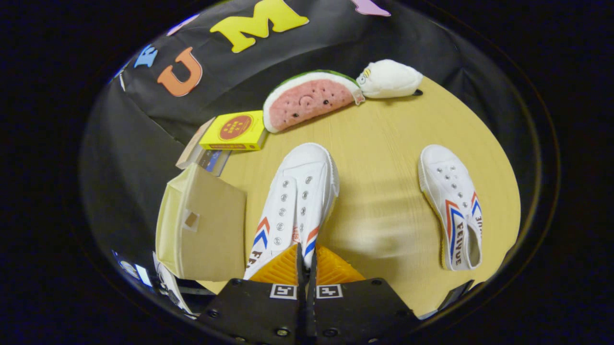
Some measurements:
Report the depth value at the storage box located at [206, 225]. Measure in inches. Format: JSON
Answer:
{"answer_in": 8.9}
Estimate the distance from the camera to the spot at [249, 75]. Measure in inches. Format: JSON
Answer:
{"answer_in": 20.3}
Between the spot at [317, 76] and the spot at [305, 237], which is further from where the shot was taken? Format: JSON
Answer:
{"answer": "spot at [317, 76]"}
